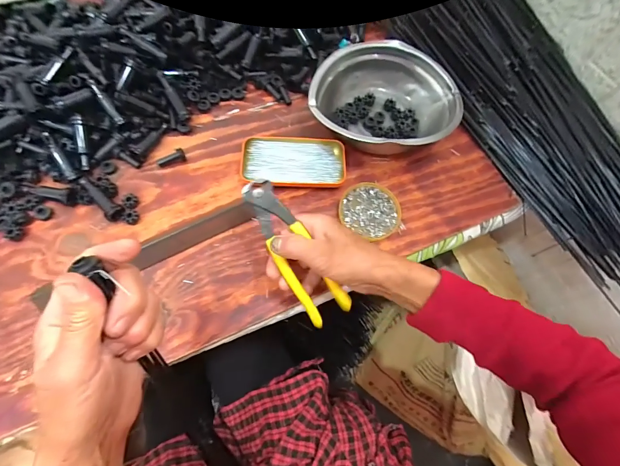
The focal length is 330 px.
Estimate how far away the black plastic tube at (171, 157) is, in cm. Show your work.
Edges: (155, 162), (185, 154)
True span ≈ 4.3 cm
Apparent span = √((185 - 155)² + (162 - 154)²) = 31 px
Distance from the camera = focal length × true span / apparent span = 330 × 4.3 / 31 = 45.8 cm
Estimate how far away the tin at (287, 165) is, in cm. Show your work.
Edges: (241, 161), (345, 163)
True span ≈ 14.7 cm
Apparent span = √((345 - 241)² + (163 - 161)²) = 104 px
Distance from the camera = focal length × true span / apparent span = 330 × 14.7 / 104 = 46.6 cm
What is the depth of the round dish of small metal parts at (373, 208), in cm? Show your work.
Edges: (337, 210), (401, 210)
True span ≈ 8.7 cm
Apparent span = 401 - 337 = 64 px
Distance from the camera = focal length × true span / apparent span = 330 × 8.7 / 64 = 44.9 cm
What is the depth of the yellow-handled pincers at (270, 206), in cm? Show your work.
Edges: (260, 179), (344, 310)
True span ≈ 16.4 cm
Apparent span = √((344 - 260)² + (310 - 179)²) = 156 px
Distance from the camera = focal length × true span / apparent span = 330 × 16.4 / 156 = 34.7 cm
